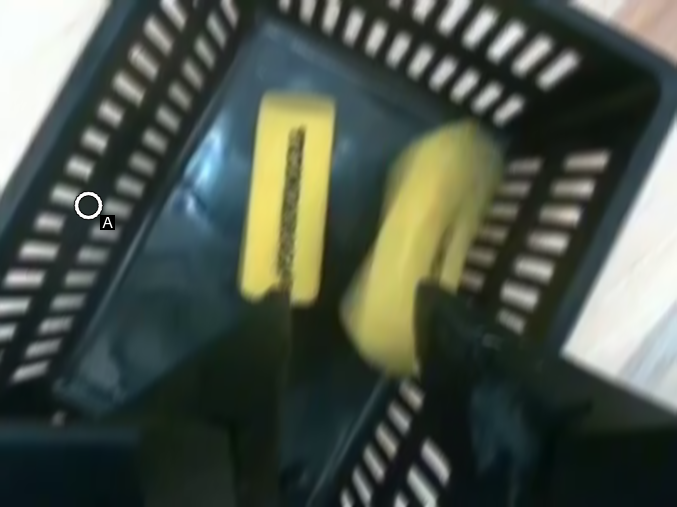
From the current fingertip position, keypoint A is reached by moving 6 cm to the left, 1 cm up and 3 cm forward.
